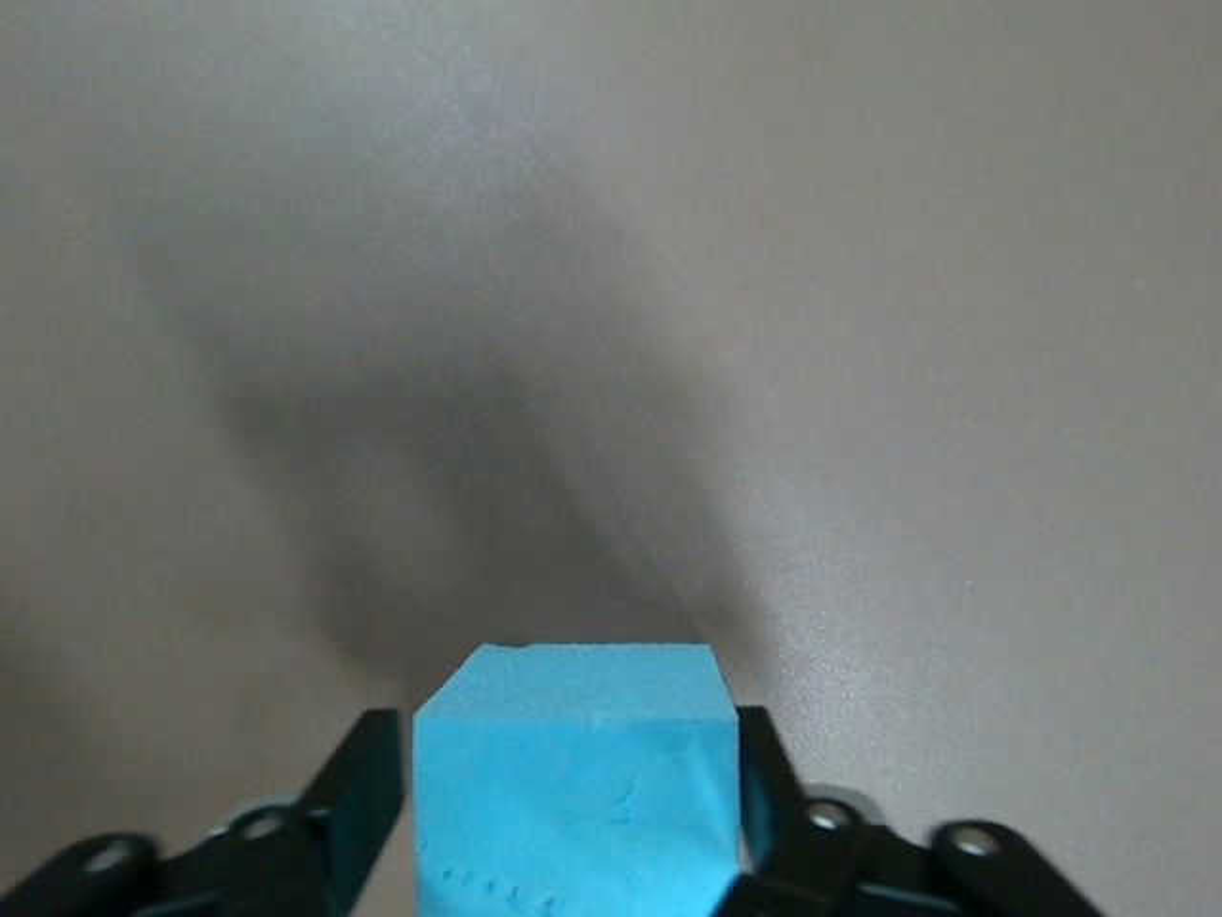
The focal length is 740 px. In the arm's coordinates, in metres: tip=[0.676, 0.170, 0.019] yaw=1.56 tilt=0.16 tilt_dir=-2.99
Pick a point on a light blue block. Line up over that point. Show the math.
Light blue block: pixel (575, 780)
Where the gripper would land: (566, 730)
Error right in the picture: about 0.005 m
Error up in the picture: about 0.004 m
Picture right, in the arm's axes = (cos(yaw), sin(yaw)) = (cos(1.56), sin(1.56)) = (0.011, 1.000)
Picture up, in the arm's axes = (-sin(yaw), cos(yaw)) = (-1.000, 0.011)
Move = error right * picture right + error up * picture up = 0.005 * (0.011, 1.000) + 0.004 * (-1.000, 0.011) = (-0.004, 0.005) m
New position = tip + move = (0.676, 0.170) + (-0.004, 0.005) = (0.672, 0.175) m
Distance to move = sqrt((-0.004)^2 + 0.005^2) = 0.006 m
Lined up to begin with (within 0.02 m)? 0.006 < 0.02, so yes
